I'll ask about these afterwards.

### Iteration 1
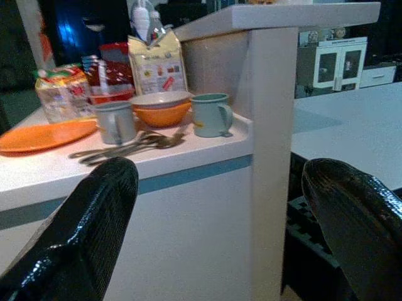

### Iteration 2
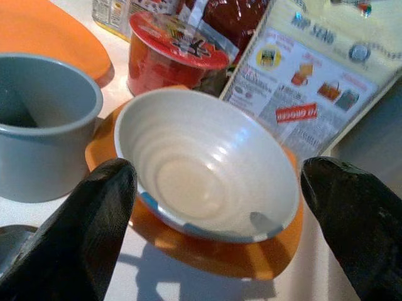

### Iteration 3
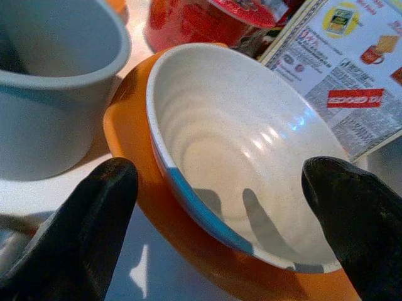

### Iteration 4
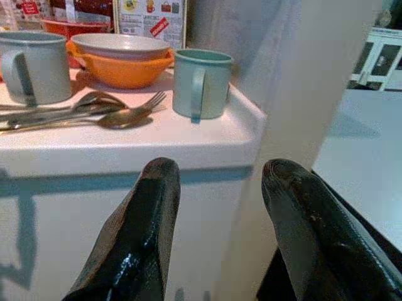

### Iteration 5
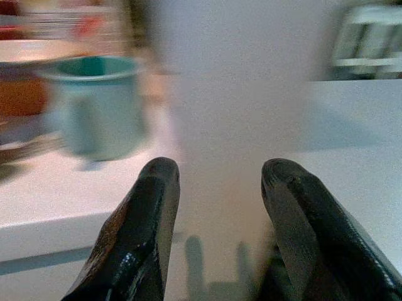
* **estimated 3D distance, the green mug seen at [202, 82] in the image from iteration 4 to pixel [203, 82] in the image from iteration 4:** 0.6 cm
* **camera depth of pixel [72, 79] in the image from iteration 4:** 43.6 cm
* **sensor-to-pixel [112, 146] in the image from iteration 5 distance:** 24.3 cm
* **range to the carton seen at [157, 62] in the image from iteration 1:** 72.0 cm
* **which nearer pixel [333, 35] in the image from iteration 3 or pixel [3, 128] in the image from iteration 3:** pixel [3, 128] in the image from iteration 3
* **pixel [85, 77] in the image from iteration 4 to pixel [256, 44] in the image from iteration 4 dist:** 31.3 cm
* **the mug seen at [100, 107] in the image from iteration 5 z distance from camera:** 22.0 cm
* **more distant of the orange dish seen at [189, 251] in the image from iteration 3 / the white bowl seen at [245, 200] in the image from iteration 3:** the white bowl
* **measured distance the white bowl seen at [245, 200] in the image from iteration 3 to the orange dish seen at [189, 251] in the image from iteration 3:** 7.7 cm
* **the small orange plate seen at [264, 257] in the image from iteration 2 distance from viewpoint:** 16.6 cm
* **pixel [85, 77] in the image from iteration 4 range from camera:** 45.6 cm
